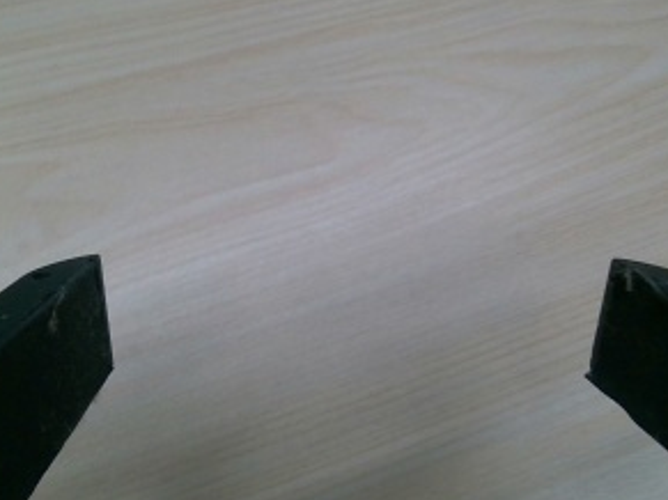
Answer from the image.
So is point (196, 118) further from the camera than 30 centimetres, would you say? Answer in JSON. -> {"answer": false}
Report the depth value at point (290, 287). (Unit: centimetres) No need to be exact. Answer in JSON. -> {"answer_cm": 14}
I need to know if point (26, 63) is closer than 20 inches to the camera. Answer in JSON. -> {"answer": true}
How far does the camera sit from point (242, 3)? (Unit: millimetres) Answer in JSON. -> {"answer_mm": 194}
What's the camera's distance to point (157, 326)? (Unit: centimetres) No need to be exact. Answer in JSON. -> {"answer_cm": 13}
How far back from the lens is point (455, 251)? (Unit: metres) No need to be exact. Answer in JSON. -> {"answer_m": 0.15}
